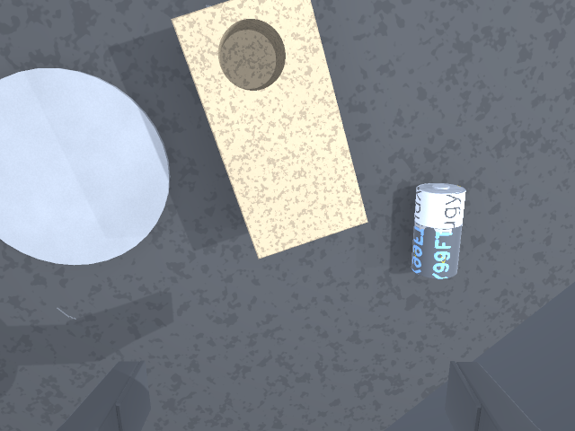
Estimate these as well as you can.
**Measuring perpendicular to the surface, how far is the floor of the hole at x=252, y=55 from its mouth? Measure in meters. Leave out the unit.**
0.038

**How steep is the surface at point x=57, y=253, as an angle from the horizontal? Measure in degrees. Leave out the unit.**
0

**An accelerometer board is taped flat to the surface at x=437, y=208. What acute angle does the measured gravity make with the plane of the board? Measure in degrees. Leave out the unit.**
60

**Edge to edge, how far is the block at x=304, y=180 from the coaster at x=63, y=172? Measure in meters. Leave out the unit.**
0.030

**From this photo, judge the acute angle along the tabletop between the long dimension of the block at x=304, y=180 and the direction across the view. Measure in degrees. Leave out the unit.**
73

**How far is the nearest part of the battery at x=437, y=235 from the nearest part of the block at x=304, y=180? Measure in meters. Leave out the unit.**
0.040

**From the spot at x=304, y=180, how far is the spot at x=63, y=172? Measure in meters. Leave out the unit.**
0.126

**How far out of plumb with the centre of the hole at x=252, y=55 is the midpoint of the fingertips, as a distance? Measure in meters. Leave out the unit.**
0.092

